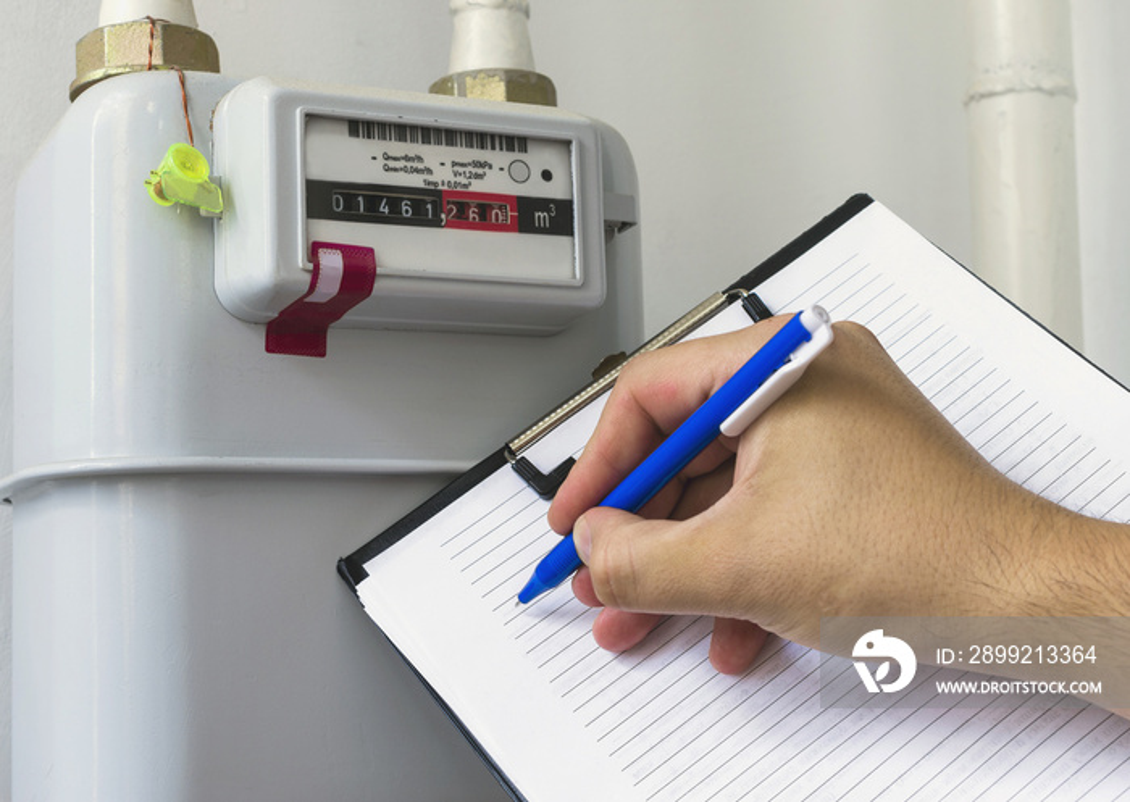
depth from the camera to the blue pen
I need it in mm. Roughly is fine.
536 millimeters.
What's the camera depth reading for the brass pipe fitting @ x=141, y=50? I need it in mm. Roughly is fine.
647 millimeters.
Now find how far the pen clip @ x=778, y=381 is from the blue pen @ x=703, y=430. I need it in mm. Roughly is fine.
30 millimeters.
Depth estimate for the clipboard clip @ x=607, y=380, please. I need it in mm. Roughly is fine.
625 millimeters.
